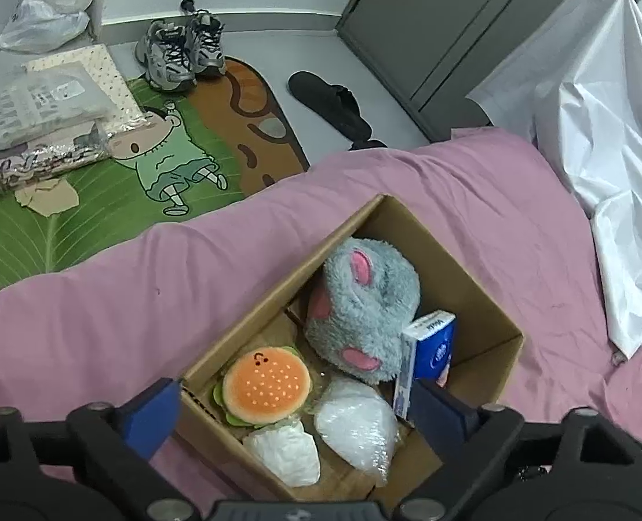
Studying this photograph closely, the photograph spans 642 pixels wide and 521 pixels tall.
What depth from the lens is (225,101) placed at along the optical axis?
1024 millimetres

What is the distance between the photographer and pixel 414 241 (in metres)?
0.299

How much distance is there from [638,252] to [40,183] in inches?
44.33

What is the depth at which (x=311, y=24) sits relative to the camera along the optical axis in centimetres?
136.4

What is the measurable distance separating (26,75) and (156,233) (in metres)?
0.835

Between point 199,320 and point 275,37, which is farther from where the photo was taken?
point 275,37

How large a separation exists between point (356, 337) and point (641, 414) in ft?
1.611

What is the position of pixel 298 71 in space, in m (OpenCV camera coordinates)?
(-0.058, -0.539, 1.147)

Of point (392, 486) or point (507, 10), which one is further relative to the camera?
point (507, 10)

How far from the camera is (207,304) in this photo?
28.6cm

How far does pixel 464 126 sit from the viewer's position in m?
1.230

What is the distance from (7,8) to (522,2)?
1.479m

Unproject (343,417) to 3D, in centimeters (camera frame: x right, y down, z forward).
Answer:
(1.5, 9.8, 26.0)

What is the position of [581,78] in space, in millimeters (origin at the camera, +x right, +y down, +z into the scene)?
(428, -301, 568)

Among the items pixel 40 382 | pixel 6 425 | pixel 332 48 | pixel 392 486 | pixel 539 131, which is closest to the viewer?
pixel 6 425

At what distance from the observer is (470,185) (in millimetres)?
494

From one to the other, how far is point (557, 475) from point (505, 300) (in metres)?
0.371

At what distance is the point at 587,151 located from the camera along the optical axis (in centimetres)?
61.4

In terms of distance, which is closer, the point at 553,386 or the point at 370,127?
the point at 553,386

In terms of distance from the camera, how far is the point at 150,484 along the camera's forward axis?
6.3 cm

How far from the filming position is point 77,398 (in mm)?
224

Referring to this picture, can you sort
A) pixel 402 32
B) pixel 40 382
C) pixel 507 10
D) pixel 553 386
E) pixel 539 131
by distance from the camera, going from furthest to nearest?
pixel 402 32
pixel 507 10
pixel 539 131
pixel 553 386
pixel 40 382

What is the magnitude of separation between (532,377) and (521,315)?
65mm
